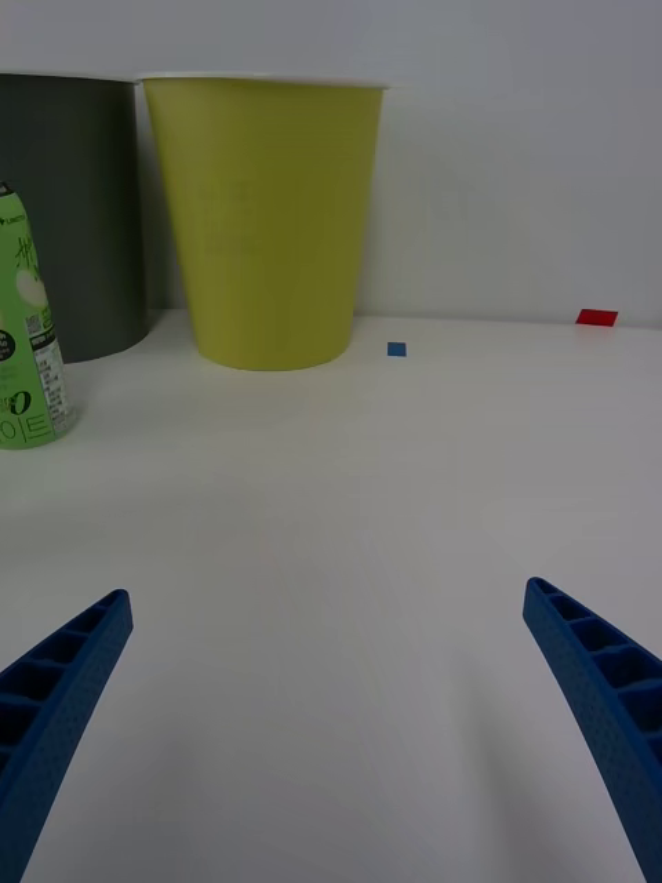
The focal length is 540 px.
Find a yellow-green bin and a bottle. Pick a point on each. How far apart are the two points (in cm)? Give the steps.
Yellow-green bin: at (268, 210), depth: about 42.2 cm
Bottle: at (33, 396), depth: about 36.3 cm
Gap across the image: about 21.4 cm
Depth gap = 42.2 - 36.3 = 5.9 cm
Straight-line distance = sqrt(gap across the image^2 + depth gap^2) = sqrt(21.4^2 + 5.9^2) = 22.2 cm
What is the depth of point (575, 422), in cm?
43.5
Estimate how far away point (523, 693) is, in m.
0.229
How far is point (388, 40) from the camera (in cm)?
50.3
